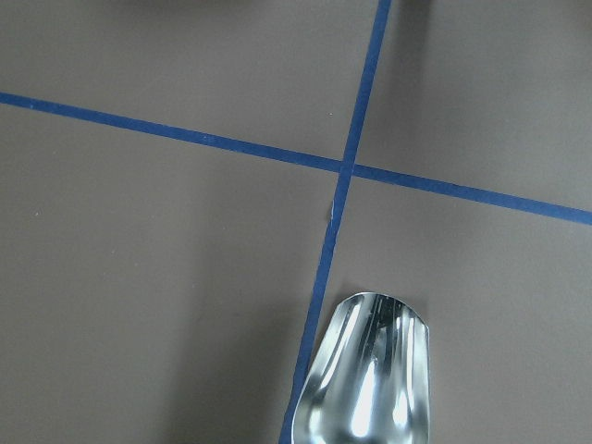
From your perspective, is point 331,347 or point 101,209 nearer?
point 331,347

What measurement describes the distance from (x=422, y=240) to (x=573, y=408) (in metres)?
0.172

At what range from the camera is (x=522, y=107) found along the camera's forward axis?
338 mm

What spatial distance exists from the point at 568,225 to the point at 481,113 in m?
0.110

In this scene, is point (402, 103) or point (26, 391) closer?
point (402, 103)

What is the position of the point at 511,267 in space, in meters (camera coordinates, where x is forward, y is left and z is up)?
(0.335, -0.167, -0.037)

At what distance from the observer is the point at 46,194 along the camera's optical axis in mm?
379

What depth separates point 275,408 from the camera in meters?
0.352

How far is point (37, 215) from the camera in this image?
1.245ft

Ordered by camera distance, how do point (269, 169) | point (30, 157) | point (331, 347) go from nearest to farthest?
point (331, 347) < point (269, 169) < point (30, 157)

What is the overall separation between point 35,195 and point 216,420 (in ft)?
0.829

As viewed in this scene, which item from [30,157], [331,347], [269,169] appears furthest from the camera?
[30,157]

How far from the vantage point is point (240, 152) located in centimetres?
36.1

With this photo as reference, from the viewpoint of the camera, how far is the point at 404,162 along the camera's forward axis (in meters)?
0.346

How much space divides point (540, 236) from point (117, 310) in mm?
353

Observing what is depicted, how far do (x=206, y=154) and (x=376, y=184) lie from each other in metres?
0.145

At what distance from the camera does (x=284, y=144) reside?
1.172 feet

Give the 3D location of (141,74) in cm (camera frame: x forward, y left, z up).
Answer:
(37.3, 13.5, 12.7)

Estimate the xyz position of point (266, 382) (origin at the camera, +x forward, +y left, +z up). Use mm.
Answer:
(353, 25, -134)

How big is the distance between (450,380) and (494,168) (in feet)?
0.563

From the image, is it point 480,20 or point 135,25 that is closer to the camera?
point 480,20

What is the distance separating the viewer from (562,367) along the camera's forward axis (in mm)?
328

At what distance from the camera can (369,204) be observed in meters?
0.348
